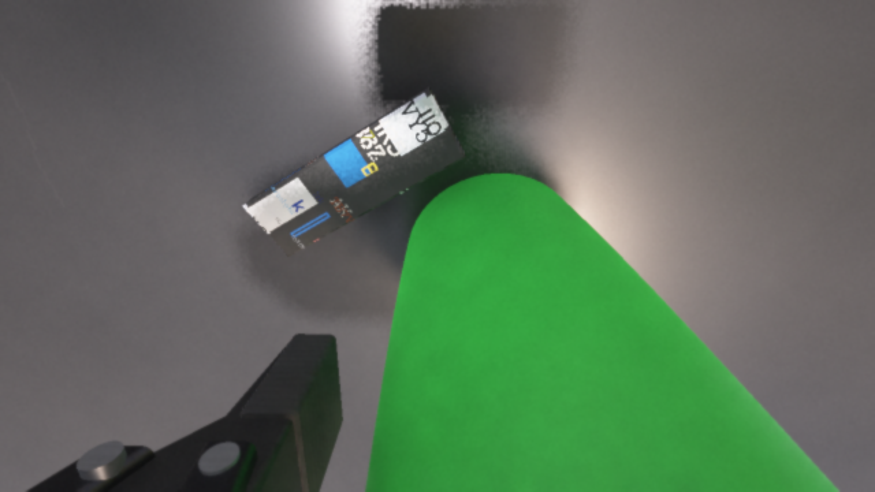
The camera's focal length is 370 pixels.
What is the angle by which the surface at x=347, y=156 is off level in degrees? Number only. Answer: 0
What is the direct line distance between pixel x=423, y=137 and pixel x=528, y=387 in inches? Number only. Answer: 3.0
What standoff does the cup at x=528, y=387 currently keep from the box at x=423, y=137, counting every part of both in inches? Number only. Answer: 0.3
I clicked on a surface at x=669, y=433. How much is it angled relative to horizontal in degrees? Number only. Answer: 90
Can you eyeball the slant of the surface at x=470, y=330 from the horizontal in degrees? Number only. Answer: 89
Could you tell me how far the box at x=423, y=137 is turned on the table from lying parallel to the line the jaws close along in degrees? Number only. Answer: 30
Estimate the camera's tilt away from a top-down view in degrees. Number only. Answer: 29
